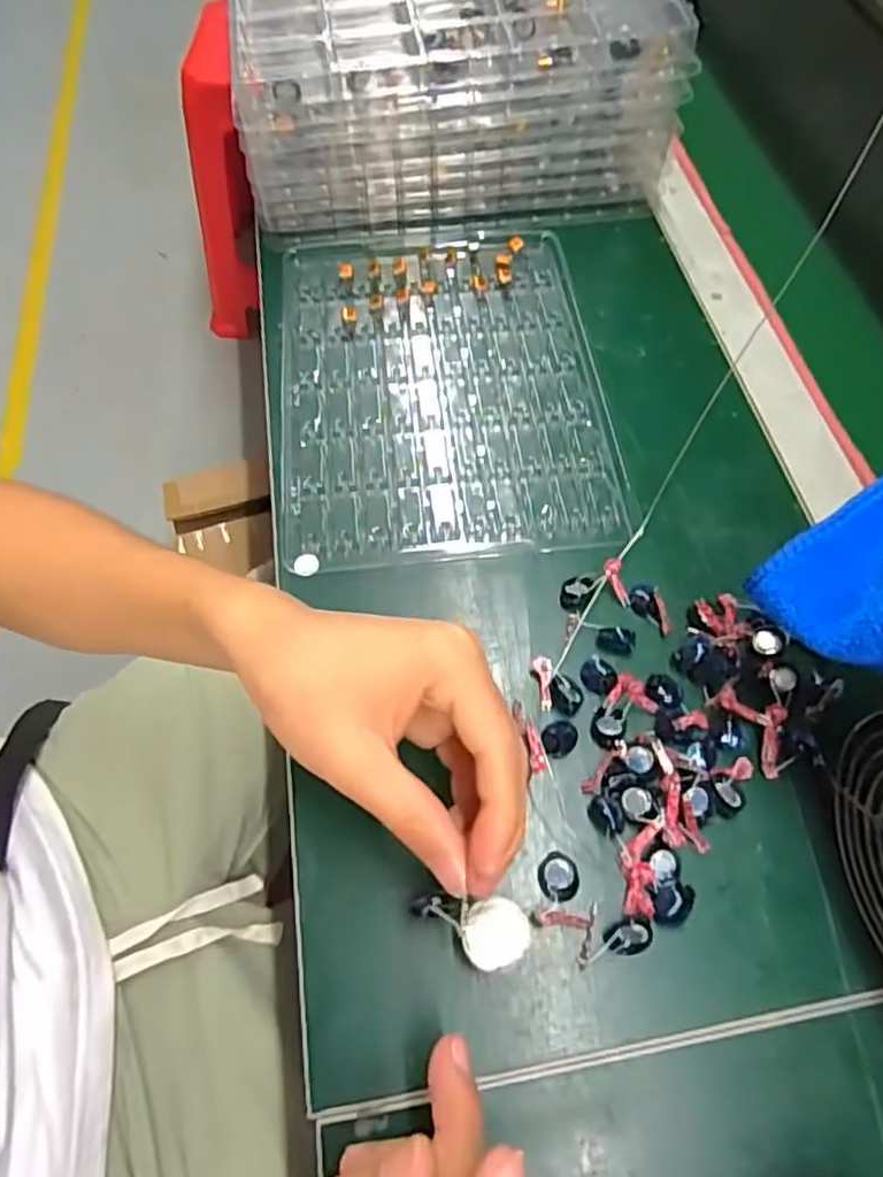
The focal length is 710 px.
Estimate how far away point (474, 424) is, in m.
0.44
